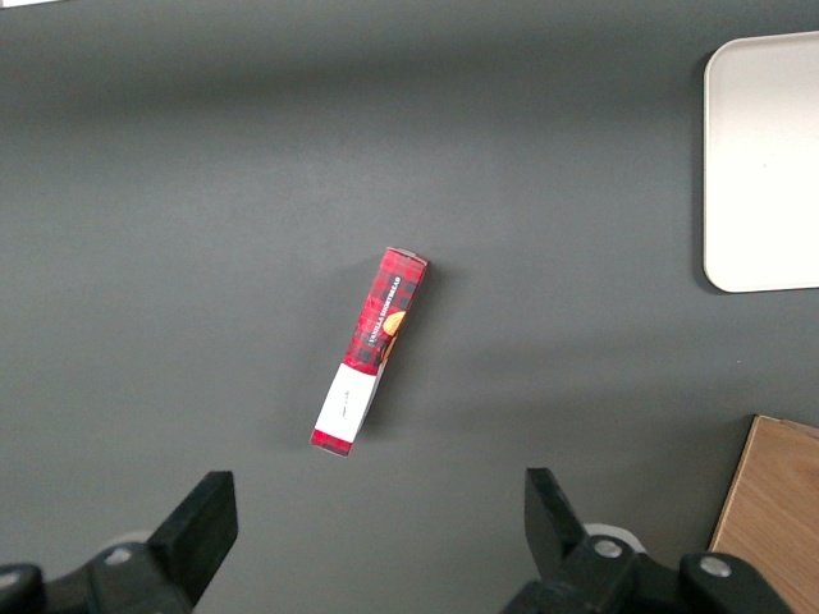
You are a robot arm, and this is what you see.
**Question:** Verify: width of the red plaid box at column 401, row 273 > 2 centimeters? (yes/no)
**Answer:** Yes

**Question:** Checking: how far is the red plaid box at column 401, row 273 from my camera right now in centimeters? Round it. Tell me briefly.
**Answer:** 48 centimeters.

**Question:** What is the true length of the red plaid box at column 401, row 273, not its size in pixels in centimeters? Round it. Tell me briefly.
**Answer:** 22 centimeters, roughly.

